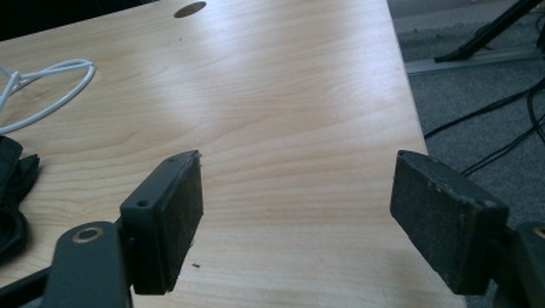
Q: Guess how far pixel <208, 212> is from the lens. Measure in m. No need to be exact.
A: roughly 0.16 m
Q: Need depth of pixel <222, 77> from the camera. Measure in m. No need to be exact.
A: roughly 0.26 m
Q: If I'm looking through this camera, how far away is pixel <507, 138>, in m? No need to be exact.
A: roughly 0.88 m
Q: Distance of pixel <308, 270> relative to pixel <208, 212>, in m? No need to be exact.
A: roughly 0.06 m
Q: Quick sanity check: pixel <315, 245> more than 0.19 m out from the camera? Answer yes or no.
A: no
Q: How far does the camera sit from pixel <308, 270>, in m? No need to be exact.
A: roughly 0.13 m
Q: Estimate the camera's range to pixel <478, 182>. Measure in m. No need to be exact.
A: roughly 0.82 m
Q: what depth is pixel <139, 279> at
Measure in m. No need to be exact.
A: roughly 0.07 m
